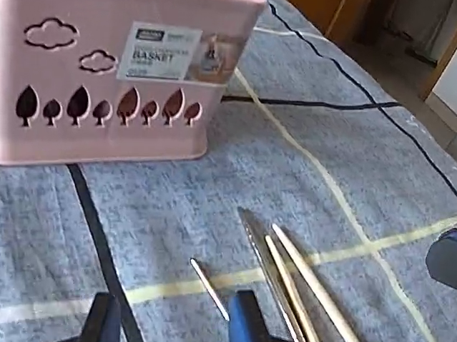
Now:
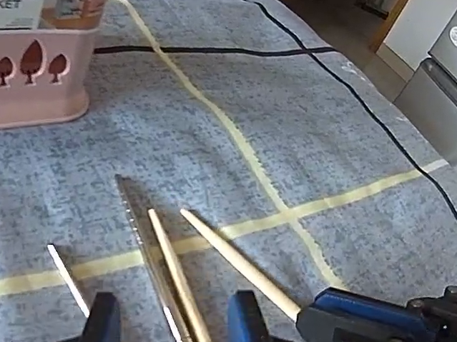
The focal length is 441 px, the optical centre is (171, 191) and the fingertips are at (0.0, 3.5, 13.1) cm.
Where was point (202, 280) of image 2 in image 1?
[309, 293]
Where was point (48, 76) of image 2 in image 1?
[183, 119]
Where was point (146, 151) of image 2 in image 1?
[260, 188]
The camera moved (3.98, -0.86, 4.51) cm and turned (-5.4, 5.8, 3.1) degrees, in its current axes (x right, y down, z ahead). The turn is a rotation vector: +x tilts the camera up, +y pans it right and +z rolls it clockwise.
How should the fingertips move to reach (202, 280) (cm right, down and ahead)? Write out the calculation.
Same point in image 1: (309, 293)
Lens distortion: too large to triangulate
Estimated depth ~ 19.0 cm
Right of the camera = (x - centre x) * depth / focal length = (202 - 171) * 19.0 / 441 = 1.3 cm
Down from the camera = (y - centre y) * depth / focal length = (280 - 191) * 19.0 / 441 = 3.8 cm
Offset = (right, down, depth) - fingertips = (1.3, 3.8, 19.0) - (0.0, 3.5, 13.1) = (1.3, 0.3, 5.9) cm
Between the fingers? no
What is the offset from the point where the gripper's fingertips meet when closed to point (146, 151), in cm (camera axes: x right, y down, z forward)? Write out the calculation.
Same point in image 1: (260, 188)
Lens distortion: small
Corrected for the turn = (260, 188) rotated by (5.4, -5.8, -3.1) degrees = (213, 143)
Shift in x = 213 - 146 = 67 px
Pixels from centre = 213 - 171 = 42 px
Depth = (focal length * move right - pixels from centre * move ahead) / shift = (441 * 3.98 - 42 * 4.51) / 67 = (1755.18 - 189.42) / 67 = 1565.76 / 67 = 23.4 cm
Right of the camera = (x - centre x) * depth / focal length = (146 - 171) * 23.4 / 441 = -1.3 cm
Down from the camera = (y - centre y) * depth / focal length = (151 - 191) * 23.4 / 441 = -2.1 cm
Offset = (right, down, depth) - fingertips = (-1.3, -2.1, 23.4) - (0.0, 3.5, 13.1) = (-1.3, -5.6, 10.3) cm
Between the fingers? no
